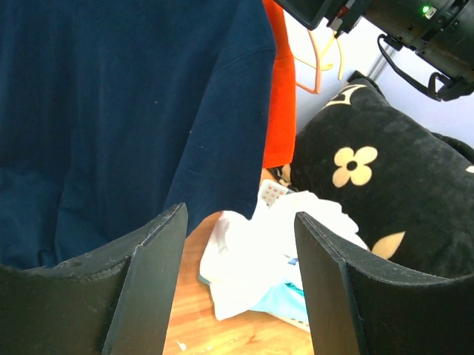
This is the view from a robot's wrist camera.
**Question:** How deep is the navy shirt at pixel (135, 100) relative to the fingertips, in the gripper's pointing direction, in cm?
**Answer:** 19.5 centimetres

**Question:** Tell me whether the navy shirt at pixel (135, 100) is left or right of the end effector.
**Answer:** Left

